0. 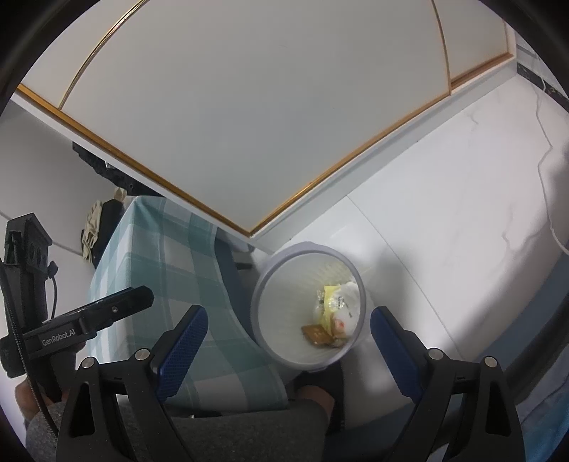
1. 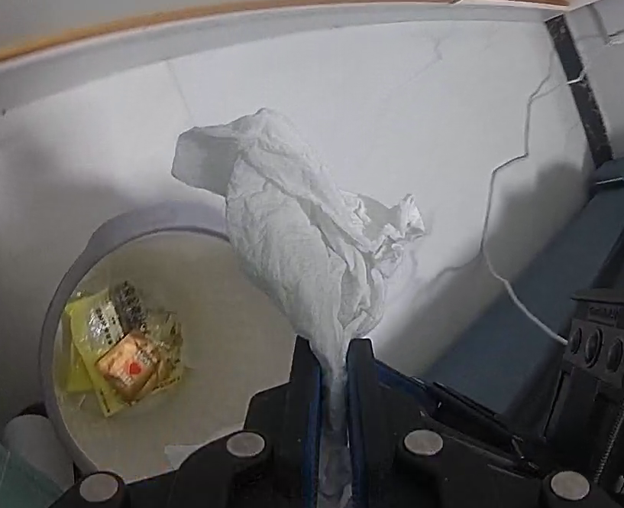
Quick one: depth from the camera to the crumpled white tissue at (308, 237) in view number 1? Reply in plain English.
4.8 inches, roughly.
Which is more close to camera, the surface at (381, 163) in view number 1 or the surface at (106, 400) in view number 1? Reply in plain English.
The surface at (106, 400) in view number 1 is closer.
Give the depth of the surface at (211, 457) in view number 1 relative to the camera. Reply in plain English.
It's roughly 3.0 inches from the lens.
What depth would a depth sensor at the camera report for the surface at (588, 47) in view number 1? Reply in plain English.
It's 39.6 inches away.
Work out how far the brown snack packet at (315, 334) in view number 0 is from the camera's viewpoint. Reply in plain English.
Somewhere near 16.2 inches.
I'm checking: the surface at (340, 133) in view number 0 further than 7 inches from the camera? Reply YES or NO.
YES
